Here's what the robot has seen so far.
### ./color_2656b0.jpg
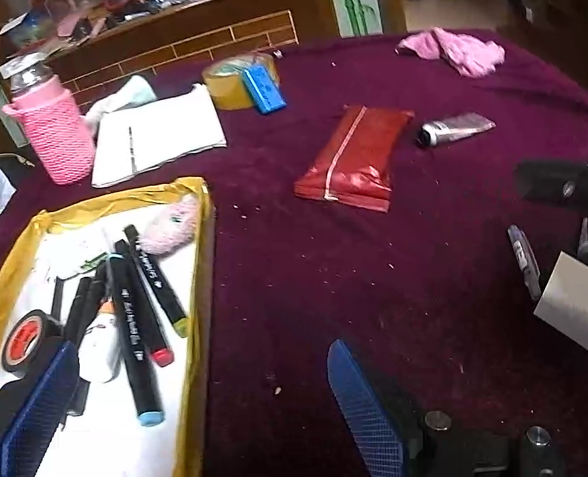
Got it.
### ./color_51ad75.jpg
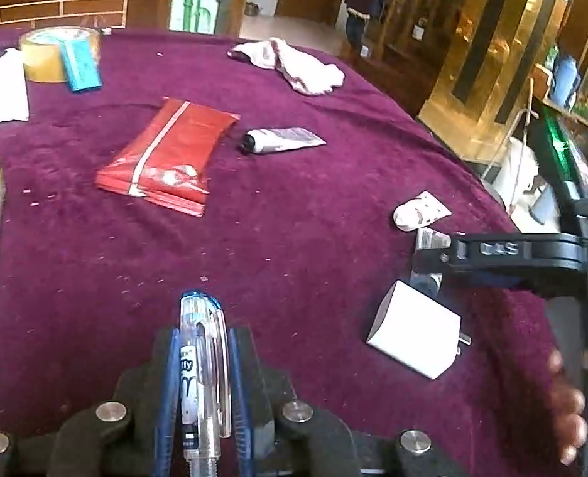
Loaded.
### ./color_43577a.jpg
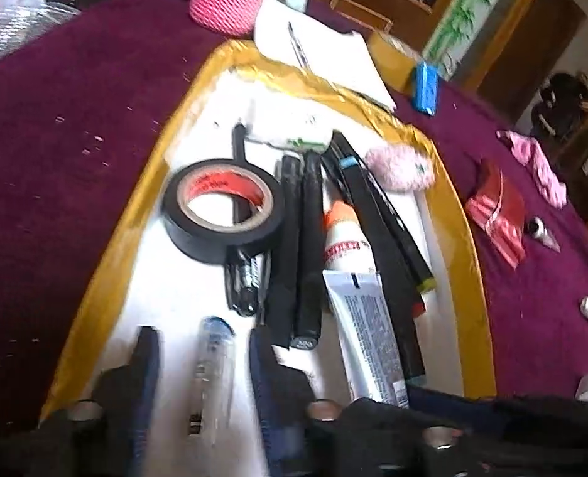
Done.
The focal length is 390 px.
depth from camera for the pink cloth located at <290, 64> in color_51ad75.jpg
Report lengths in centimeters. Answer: Looks like 54.8 centimeters.
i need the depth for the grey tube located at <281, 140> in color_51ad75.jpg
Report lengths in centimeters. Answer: Approximately 37.6 centimeters.
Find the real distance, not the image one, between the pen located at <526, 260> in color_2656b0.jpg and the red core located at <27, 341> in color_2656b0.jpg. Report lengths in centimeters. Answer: Close to 38.4 centimeters.
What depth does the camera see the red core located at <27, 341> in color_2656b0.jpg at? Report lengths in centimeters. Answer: Approximately 24.2 centimeters.
